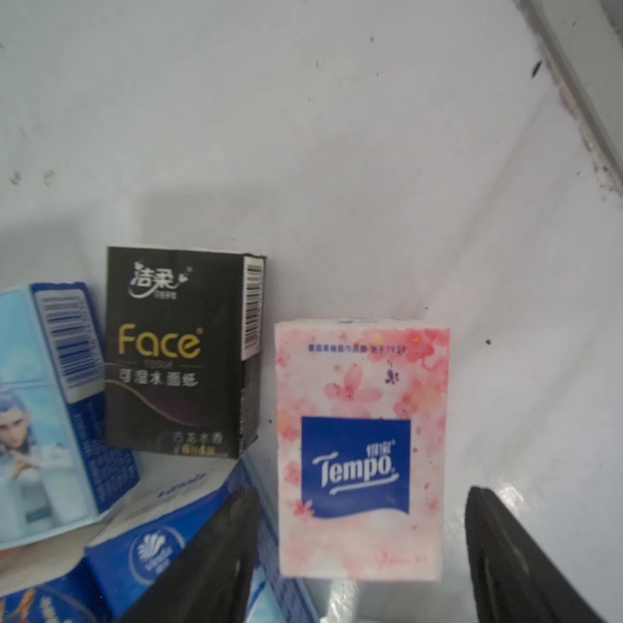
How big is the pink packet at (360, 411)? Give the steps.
Physical span ≈ 7.1 cm
Edges: (359, 579), (362, 320)
Apparent span = √((362 - 359)² + (579 - 320)²) = 259 px
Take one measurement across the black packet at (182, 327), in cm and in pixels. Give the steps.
Physical span ≈ 5.9 cm
Edges: (178, 454), (186, 250)
Apparent span = √((186 - 178)² + (454 - 250)²) = 204 px
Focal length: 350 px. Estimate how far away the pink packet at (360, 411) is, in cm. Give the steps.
Distance from the camera = focal length × physical span / apparent span = 350 × 7.1 / 259 = 9.6 cm
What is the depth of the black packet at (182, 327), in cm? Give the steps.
Distance from the camera = focal length × physical span / apparent span = 350 × 5.9 / 204 = 10.1 cm
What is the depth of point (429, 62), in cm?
12.2
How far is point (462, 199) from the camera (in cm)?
12.4
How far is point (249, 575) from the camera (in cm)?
9.1
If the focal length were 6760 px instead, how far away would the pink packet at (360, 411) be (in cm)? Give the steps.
Distance from the camera = focal length × physical span / apparent span = 6760 × 7.1 / 259 = 185.3 cm
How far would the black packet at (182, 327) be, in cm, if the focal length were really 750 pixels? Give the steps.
Distance from the camera = focal length × physical span / apparent span = 750 × 5.9 / 204 = 21.7 cm
